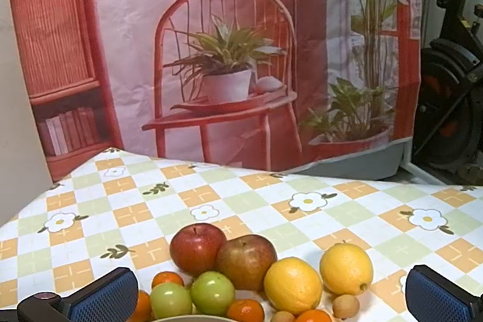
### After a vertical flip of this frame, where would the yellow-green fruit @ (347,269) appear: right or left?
right

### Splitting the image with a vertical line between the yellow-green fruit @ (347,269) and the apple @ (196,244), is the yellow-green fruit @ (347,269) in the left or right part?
right

